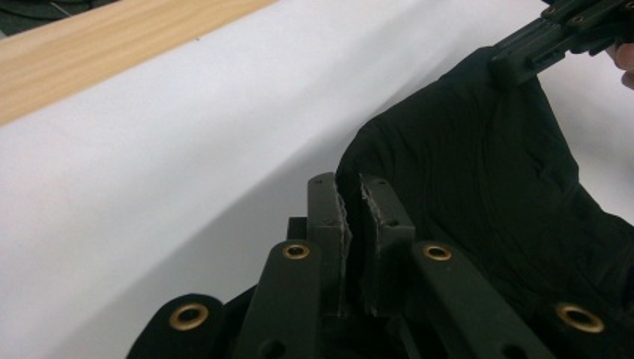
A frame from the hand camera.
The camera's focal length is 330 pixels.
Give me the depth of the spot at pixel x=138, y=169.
roughly 0.182m

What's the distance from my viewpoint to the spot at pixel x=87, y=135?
roughly 0.186m

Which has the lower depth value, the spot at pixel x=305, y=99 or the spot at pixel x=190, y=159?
the spot at pixel x=190, y=159

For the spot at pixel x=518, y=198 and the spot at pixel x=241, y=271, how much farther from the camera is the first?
roughly 0.042m

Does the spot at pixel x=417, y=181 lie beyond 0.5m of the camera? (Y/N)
N

